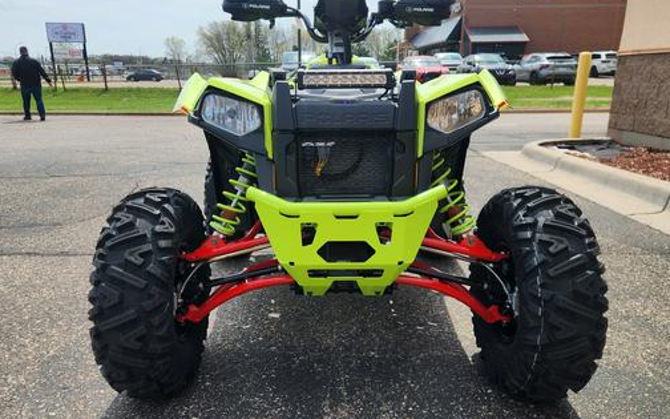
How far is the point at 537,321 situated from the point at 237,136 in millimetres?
1425

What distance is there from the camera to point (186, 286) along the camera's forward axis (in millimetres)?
2528

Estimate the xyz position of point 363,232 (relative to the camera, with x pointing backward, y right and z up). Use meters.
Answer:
(-2.03, 0.11, -0.09)

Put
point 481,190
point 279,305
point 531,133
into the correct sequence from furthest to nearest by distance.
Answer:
point 531,133
point 481,190
point 279,305

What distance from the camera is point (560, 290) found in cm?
207

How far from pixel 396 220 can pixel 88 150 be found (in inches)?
332

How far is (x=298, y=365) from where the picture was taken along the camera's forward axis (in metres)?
2.63

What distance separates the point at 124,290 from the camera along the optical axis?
6.66ft

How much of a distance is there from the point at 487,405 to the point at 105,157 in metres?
7.67

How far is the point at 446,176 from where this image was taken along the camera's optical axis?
258 centimetres

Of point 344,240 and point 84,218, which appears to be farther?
point 84,218

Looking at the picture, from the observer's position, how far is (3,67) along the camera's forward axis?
139 ft

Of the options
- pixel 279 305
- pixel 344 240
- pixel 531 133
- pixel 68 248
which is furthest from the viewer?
pixel 531 133

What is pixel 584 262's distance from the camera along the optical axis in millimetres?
2102

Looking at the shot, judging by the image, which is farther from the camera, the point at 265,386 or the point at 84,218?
the point at 84,218

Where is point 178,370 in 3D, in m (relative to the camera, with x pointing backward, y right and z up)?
(-2.24, -0.67, -0.69)

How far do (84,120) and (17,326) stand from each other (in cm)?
1276

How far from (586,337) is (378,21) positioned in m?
2.33

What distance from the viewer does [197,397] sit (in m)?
2.36

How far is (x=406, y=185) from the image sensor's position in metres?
2.27

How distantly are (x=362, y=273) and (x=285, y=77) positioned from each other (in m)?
0.95

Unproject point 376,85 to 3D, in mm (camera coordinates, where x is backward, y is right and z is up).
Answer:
(-2414, 190, 565)

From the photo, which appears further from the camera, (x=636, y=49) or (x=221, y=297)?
(x=636, y=49)
